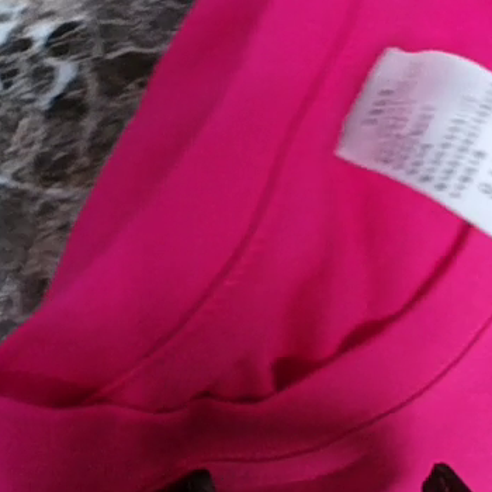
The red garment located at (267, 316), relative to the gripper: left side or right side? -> My answer: left.
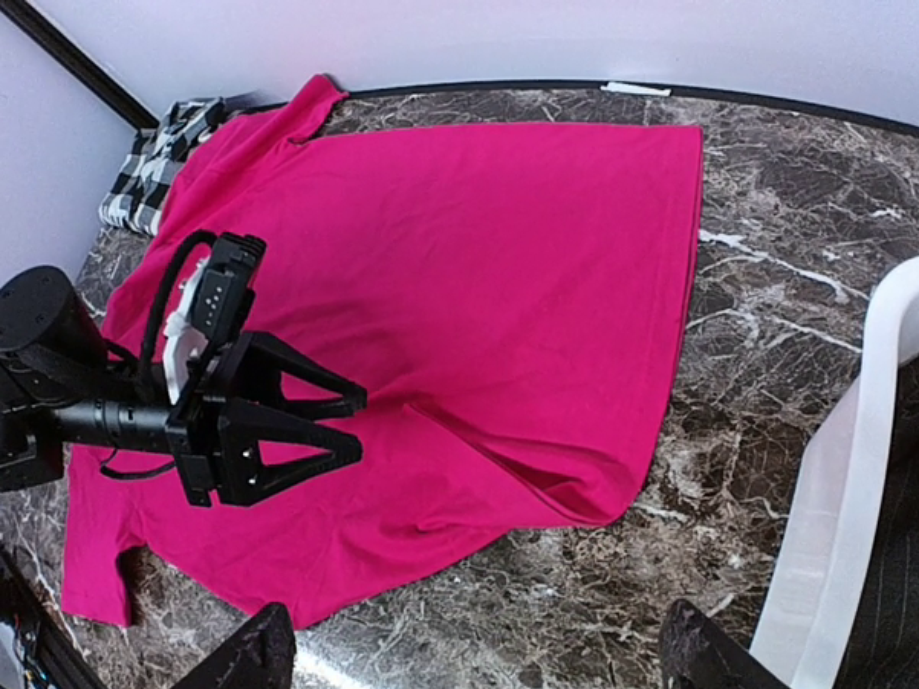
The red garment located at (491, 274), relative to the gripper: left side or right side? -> My answer: right.
